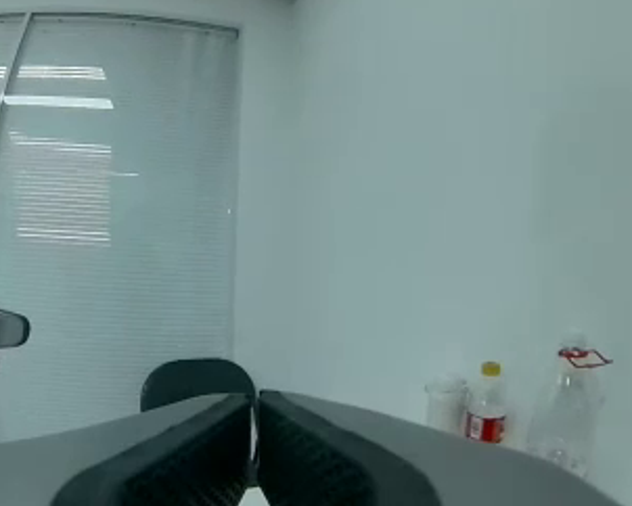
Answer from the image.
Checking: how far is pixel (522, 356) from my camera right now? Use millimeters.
About 480 millimeters
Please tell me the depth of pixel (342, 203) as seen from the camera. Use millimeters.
About 1043 millimeters
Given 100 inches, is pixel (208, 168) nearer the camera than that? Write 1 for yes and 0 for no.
1
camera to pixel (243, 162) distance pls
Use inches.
About 53.8 inches
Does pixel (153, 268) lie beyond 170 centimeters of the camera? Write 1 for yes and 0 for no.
0
